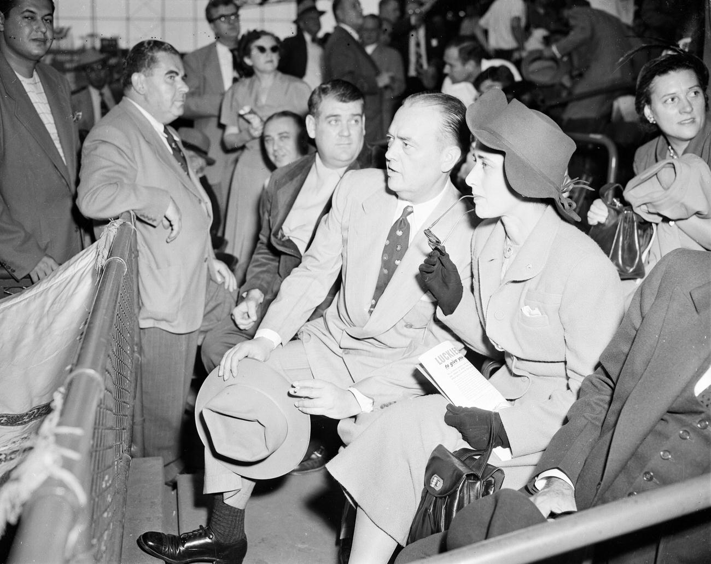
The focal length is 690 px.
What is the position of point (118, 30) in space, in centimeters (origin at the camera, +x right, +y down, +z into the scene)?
(-250, -266, 727)

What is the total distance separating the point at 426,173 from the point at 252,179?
2.48 m

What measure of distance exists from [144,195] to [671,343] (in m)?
2.57

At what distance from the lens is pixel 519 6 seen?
23.2ft

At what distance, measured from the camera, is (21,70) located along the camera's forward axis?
4.05m

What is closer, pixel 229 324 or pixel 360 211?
pixel 360 211

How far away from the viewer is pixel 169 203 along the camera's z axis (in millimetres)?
3547

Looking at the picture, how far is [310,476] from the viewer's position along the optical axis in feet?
11.9

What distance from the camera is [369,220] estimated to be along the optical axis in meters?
2.98

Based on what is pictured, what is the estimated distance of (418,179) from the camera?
2.86m

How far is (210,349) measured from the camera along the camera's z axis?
11.9ft

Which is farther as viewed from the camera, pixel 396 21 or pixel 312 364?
pixel 396 21

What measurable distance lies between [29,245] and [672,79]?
3428 mm

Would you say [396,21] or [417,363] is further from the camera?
[396,21]

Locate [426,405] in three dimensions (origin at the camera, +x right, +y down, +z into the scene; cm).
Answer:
(26, 44, 246)

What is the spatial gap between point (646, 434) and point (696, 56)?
2.58m

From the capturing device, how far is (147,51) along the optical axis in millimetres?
3754

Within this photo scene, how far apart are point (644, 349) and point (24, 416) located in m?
2.19

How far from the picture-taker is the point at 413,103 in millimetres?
2877

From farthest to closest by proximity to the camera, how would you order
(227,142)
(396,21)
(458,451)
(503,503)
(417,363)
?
(396,21) → (227,142) → (417,363) → (458,451) → (503,503)

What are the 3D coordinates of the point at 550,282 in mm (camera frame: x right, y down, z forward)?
(679, 0, 2396)

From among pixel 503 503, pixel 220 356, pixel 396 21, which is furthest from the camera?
pixel 396 21

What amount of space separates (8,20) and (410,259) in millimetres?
2844
